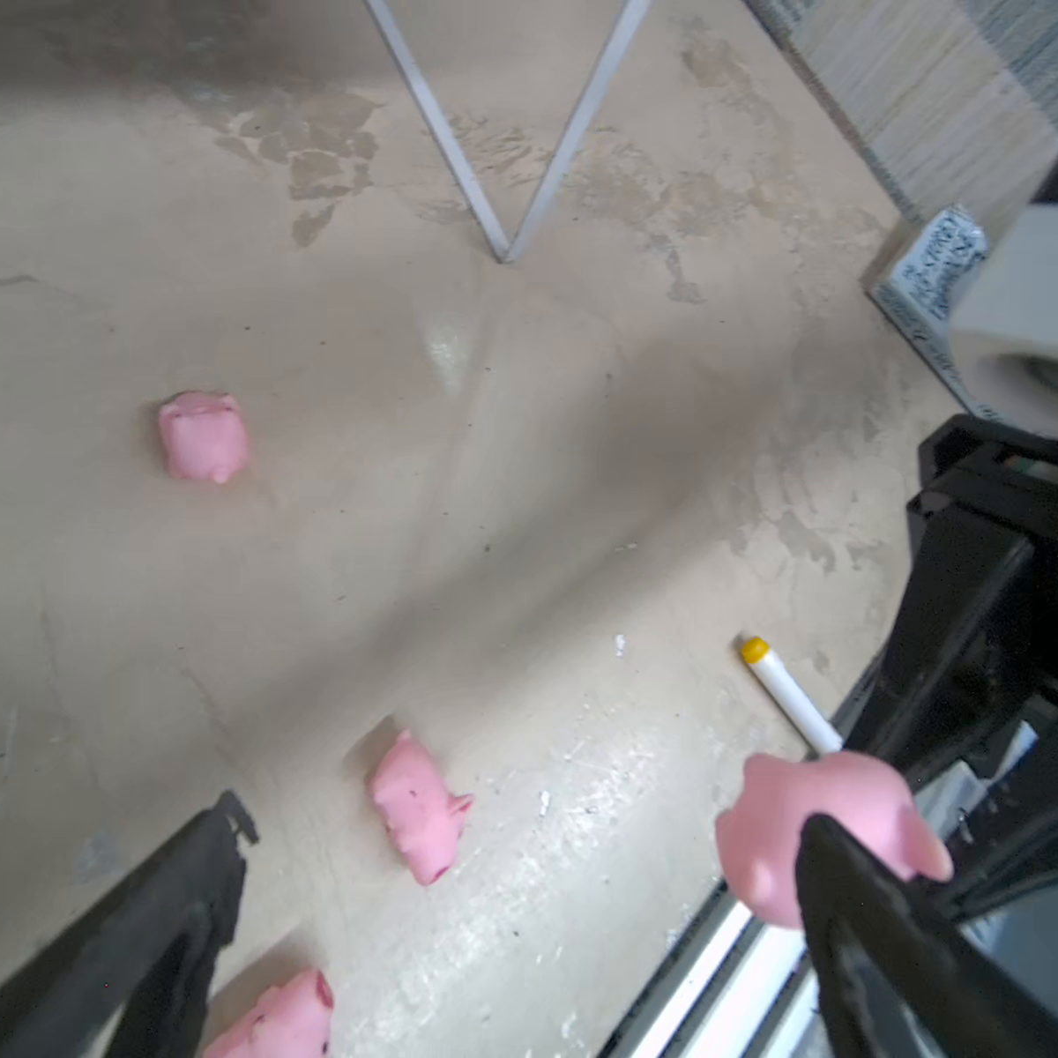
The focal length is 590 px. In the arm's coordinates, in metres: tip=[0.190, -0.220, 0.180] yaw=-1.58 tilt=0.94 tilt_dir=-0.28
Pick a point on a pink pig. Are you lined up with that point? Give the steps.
Pink pig: pixel (420, 809)
Spot straight below the gripper: (367, 821)
Gap right in the image: about 0.015 m
Gap up in the image: about 0.004 m
Image right, in the arm's axes = (cos(yaw), sin(yaw)) = (cos(-1.58), sin(-1.58)) = (-0.009, -1.000)
Image up, in the arm's axes = (-sin(yaw), cos(yaw)) = (1.000, -0.009)
Move = gap right * image right + gap up * image up = 0.015 * (-0.009, -1.000) + 0.004 * (1.000, -0.009) = (0.004, -0.015) m
Goal = tip + move = (0.190, -0.220) + (0.004, -0.015) = (0.194, -0.235) m
Distance to move = sqrt(0.004^2 + (-0.015)^2) = 0.016 m
Lined up (within 0.02 m)? 0.016 < 0.02, so yes
